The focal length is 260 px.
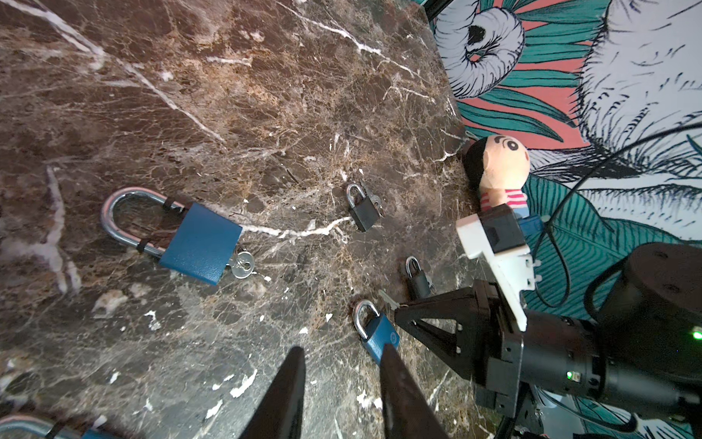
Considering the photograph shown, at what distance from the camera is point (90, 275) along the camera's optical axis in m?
0.149

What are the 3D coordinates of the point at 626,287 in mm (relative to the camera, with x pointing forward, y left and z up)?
(178, -178, -41)

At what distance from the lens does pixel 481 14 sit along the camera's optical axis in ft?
1.855

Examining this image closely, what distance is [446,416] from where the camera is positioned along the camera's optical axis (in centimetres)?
32.6

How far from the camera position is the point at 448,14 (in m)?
0.609

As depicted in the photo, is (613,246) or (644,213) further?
(613,246)

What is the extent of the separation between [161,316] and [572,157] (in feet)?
2.218

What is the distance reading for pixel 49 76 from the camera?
0.499ft

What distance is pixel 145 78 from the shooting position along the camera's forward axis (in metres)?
0.187

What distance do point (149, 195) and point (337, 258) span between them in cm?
16.7

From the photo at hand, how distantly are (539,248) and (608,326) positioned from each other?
0.449 meters

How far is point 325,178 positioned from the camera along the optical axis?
11.08 inches

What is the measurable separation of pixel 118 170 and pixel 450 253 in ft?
1.337

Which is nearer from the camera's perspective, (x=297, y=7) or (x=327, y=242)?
(x=327, y=242)

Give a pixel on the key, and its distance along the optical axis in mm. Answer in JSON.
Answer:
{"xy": [389, 301], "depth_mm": 305}

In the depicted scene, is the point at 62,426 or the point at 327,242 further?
the point at 327,242

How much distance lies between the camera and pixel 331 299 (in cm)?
25.5

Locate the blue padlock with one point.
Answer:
(380,341)

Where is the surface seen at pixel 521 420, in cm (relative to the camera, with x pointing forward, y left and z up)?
(41.7, -25.8, -28.4)
